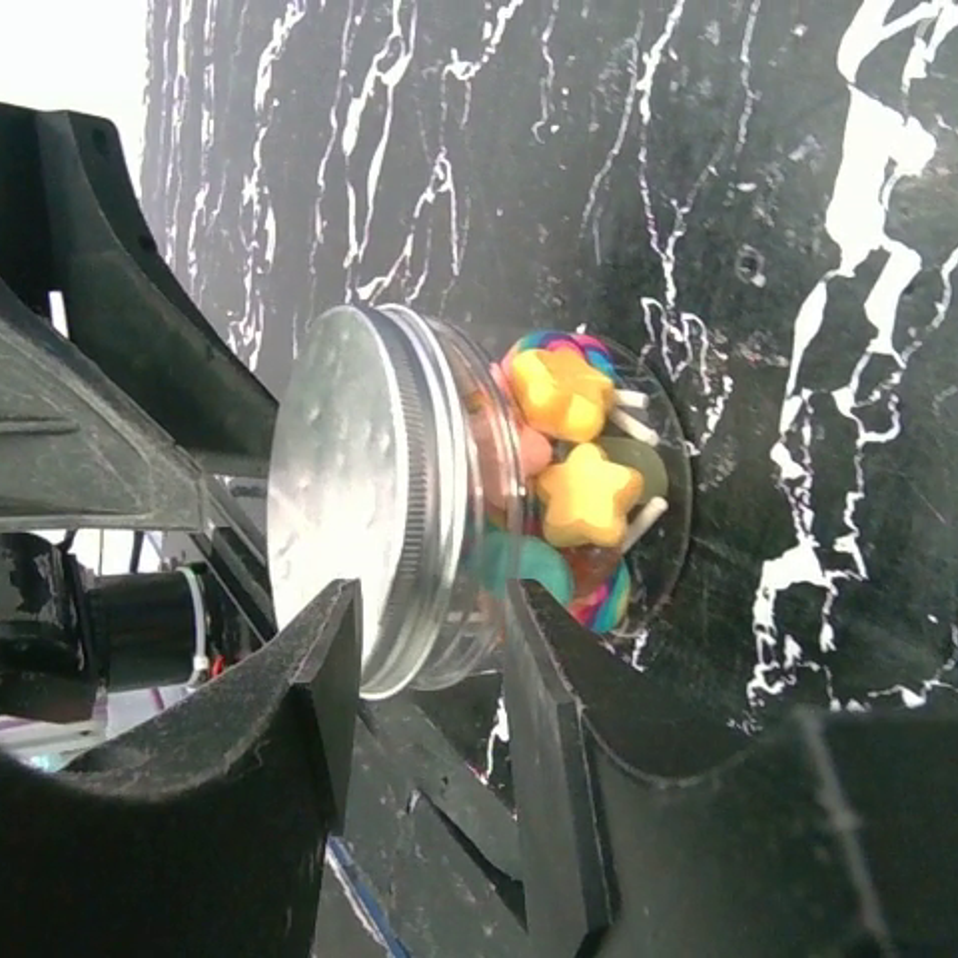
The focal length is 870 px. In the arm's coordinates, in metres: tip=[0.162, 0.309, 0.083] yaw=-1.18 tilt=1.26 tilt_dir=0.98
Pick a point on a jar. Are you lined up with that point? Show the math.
Jar: at (479, 468)
Where the gripper would land if lowered vertically: (713, 582)
Error right in the picture ≈ -0.008 m
Error up in the picture ≈ 0.024 m
Picture right, in the arm's axes = (cos(yaw), sin(yaw)) = (cos(-1.18), sin(-1.18)) = (0.381, -0.925)
Picture up, in the arm's axes = (-sin(yaw), cos(yaw)) = (0.925, 0.381)
Move = error right × picture right + error up × picture up = -0.008 × (0.381, -0.925) + 0.024 × (0.925, 0.381) = (0.019, 0.017) m
Goal = tip + move = (0.162, 0.309) + (0.019, 0.017) = (0.181, 0.326) m
Length of the move = √(0.019² + 0.017²) = 0.025 m
Lined up (within 0.02 m)? 0.025 ≥ 0.02, so no
